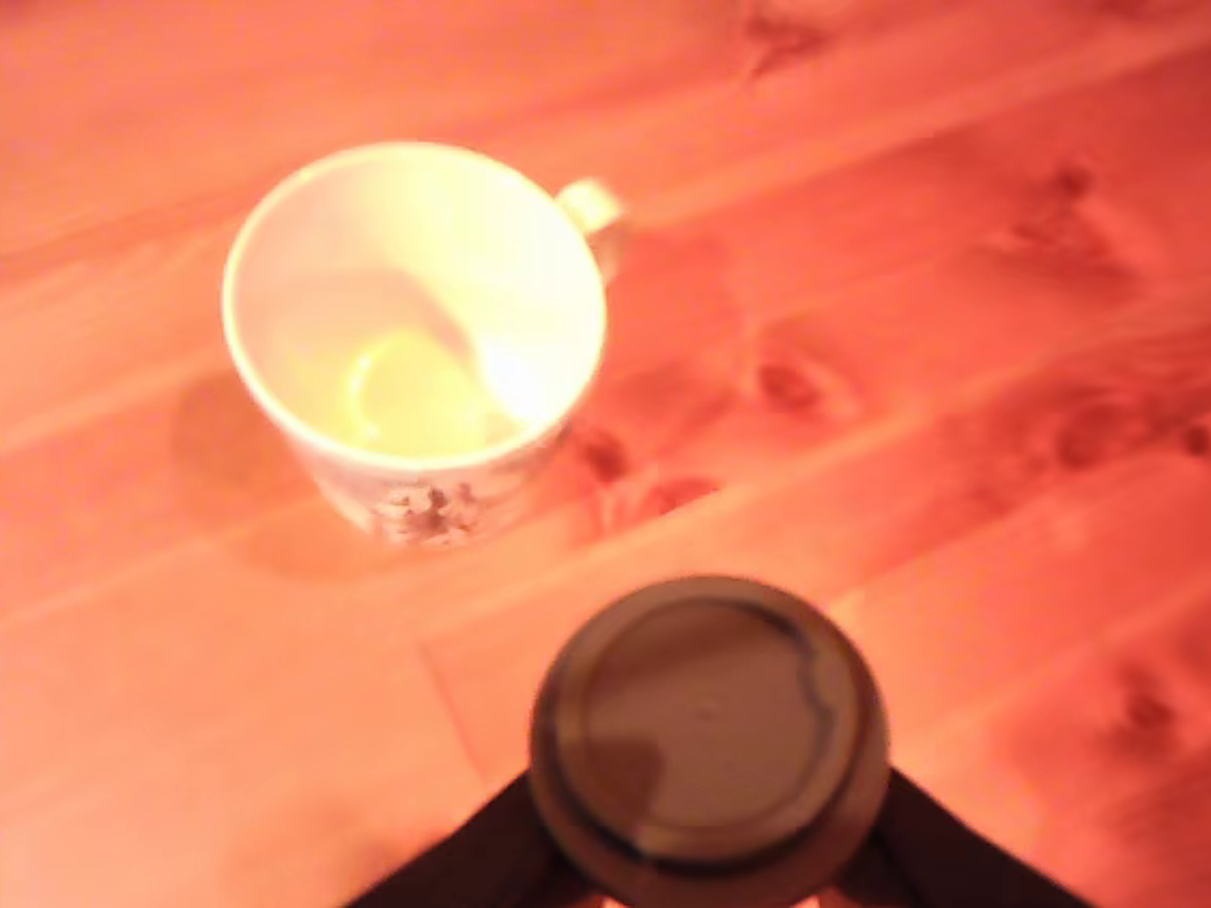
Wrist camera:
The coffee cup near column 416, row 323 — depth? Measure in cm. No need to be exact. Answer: 29
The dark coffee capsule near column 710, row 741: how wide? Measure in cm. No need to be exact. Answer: 4
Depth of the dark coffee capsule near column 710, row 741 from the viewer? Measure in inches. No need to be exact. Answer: 4
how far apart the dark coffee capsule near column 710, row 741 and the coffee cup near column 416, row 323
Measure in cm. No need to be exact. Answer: 22
